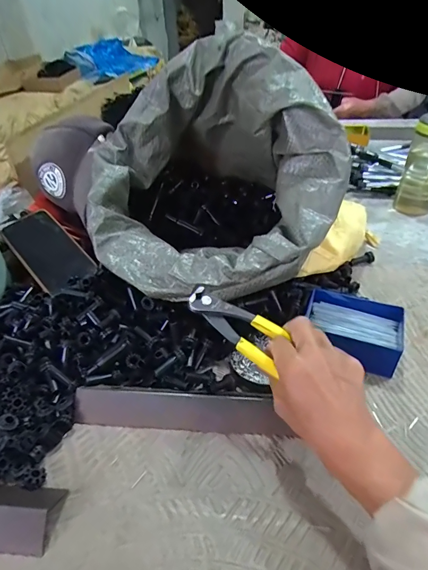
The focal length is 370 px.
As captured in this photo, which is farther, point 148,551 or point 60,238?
point 60,238

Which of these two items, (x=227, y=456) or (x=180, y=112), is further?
(x=180, y=112)

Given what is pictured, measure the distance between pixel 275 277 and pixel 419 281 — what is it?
26.6 centimetres

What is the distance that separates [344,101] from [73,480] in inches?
52.52

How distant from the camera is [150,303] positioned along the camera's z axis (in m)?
0.461

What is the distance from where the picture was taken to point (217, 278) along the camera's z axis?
0.416 m

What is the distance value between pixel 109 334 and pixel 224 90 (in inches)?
13.40

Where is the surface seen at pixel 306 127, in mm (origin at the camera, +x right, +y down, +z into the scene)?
(106, -181, 424)

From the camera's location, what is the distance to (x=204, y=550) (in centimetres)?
29.6

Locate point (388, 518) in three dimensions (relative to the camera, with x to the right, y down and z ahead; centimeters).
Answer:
(11.2, 14.9, 23.7)

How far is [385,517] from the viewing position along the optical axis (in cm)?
23.9

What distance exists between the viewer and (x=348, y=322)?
0.459m

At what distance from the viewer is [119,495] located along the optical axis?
0.333 m

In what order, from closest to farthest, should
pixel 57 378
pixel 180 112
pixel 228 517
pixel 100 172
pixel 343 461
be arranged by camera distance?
pixel 343 461
pixel 228 517
pixel 57 378
pixel 100 172
pixel 180 112

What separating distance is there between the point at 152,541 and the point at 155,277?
0.257 m

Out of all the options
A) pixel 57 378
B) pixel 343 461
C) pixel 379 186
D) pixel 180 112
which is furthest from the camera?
pixel 379 186

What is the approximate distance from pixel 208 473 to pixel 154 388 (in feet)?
0.352

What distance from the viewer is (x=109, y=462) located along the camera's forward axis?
35.9cm

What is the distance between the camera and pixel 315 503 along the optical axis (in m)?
0.322

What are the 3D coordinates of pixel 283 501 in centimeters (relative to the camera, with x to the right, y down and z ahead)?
(6.1, 18.9, 32.3)

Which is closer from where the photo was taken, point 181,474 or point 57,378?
point 181,474

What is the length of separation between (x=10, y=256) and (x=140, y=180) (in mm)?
226

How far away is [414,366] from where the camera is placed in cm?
43.3
